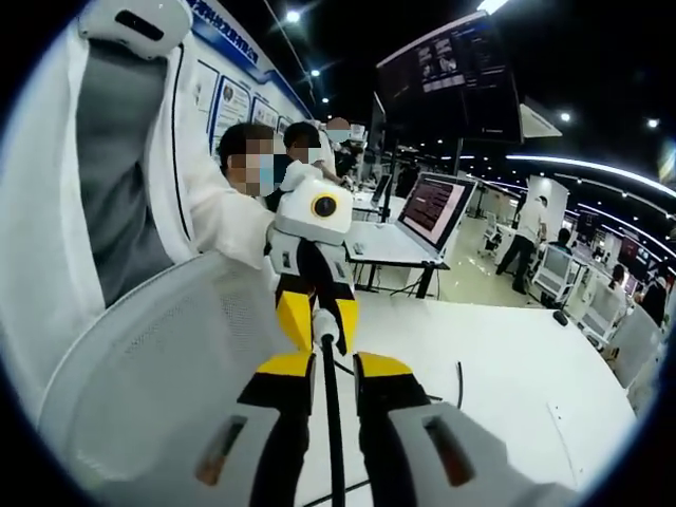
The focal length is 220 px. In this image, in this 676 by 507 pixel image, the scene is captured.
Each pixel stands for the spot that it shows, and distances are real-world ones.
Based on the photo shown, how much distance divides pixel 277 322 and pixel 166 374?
21.7cm

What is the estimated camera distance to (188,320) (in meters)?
0.200

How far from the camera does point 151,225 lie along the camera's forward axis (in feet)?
0.638

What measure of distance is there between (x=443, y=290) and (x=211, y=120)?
9.524 feet

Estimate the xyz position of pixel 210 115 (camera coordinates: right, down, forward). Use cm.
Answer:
(-110.2, -121.5, 142.5)

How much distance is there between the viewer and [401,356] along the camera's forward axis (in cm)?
42.1

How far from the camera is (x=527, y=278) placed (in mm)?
2371

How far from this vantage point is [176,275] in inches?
7.65

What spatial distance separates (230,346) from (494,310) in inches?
31.18

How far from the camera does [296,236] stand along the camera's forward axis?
0.711 ft

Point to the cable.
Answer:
[330, 423]

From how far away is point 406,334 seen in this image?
49.2 cm

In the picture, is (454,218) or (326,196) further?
(454,218)

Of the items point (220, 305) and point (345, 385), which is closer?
point (220, 305)

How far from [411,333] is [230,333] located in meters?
0.405

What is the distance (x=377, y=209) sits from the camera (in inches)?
55.80

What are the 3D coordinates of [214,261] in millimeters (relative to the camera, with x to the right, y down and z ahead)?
(-156, 8, 253)

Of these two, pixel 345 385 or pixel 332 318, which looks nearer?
pixel 332 318
